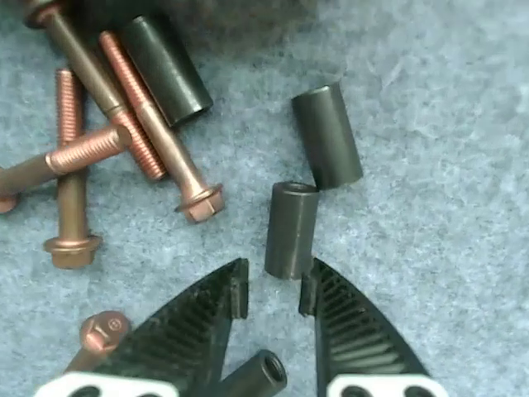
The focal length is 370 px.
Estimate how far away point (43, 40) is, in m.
0.137
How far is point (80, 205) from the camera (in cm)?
14.3
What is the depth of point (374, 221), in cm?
14.8
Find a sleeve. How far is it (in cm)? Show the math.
Location: (291, 229)
Edges: (286, 279), (296, 182)
Size in the image = √((296 - 286)² + (279 - 182)²) = 98 px
Physical size ≈ 3.6 cm
Distance = focal length × physical size / size in the image = 370 × 3.6 / 98 = 13.6 cm
